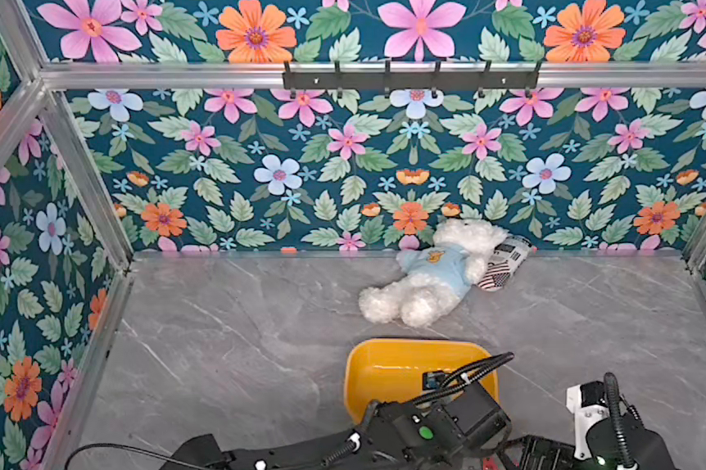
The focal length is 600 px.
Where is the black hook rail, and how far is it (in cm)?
(336, 79), 93.7 cm
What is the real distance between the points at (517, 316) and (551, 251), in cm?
21.2
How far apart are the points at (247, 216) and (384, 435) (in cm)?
72.0
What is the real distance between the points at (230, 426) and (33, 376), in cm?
32.8
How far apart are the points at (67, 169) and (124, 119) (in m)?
0.147
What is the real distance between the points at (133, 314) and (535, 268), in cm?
79.2
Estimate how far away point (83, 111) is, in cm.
101.9
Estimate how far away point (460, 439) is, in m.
0.646
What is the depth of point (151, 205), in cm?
116.6
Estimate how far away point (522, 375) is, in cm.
104.7
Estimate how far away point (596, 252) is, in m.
1.265
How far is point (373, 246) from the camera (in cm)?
124.9
